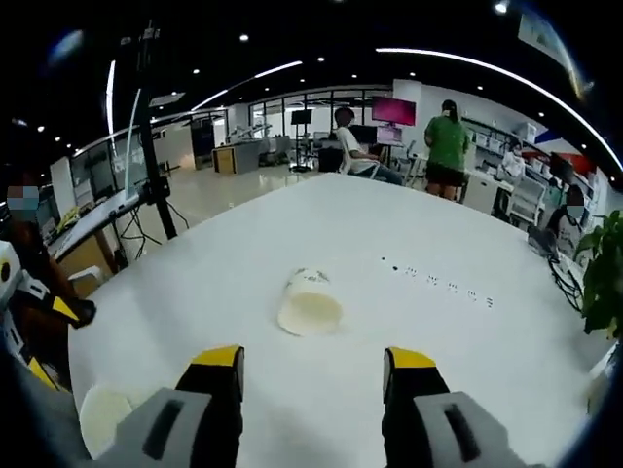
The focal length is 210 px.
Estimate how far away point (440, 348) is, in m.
0.212
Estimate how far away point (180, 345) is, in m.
0.216
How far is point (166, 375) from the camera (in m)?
0.174
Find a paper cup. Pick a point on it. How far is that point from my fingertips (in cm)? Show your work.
Where the fingertips would meet: at (329, 334), depth ≈ 12.8 cm
Paper cup: at (310, 311), depth ≈ 23.7 cm
Forward = object depth - fingertip depth = 23.7 - 12.8 = 10.9 cm
Right of the fingertips ≈ -1.4 cm
Down from the fingertips ≈ 1.6 cm
Straight-line distance = sqrt(forward^2 + right^2 + down^2) = sqrt(10.9^2 + (-1.4)^2 + 1.6^2) = 11.1 cm
